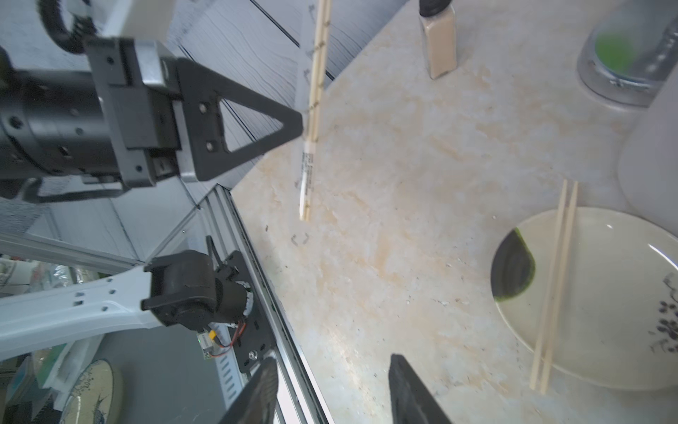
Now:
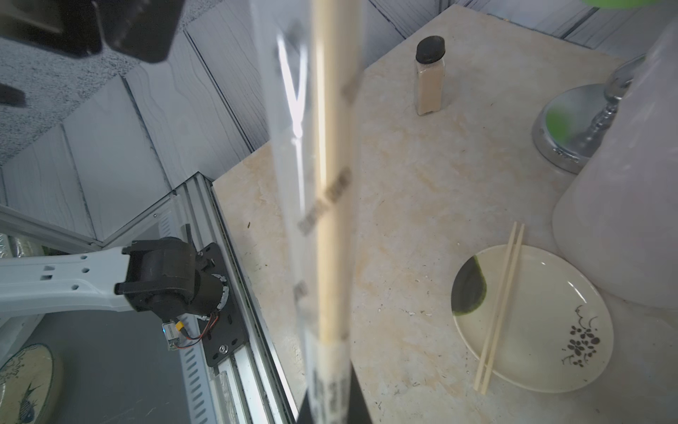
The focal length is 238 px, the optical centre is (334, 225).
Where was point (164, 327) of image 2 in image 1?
[199, 336]
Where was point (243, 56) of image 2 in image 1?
[240, 59]
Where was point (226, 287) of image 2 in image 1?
[250, 293]
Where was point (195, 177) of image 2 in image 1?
[215, 189]
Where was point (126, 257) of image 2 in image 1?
[148, 274]
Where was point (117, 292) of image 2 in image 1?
[143, 308]
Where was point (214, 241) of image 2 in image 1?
[237, 248]
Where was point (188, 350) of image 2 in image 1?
[222, 358]
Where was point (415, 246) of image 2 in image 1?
[441, 226]
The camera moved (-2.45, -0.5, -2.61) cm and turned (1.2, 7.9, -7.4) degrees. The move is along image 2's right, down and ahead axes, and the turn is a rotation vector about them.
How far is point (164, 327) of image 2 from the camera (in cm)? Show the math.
Match in image 1: (199, 336)
Lens distortion: small, but non-square pixels can throw off triangulation
Estimated depth ≈ 38.5 cm
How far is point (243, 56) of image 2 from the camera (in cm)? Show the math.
Match in image 1: (240, 59)
Lens distortion: small, but non-square pixels can throw off triangulation
Estimated depth ≈ 44.7 cm
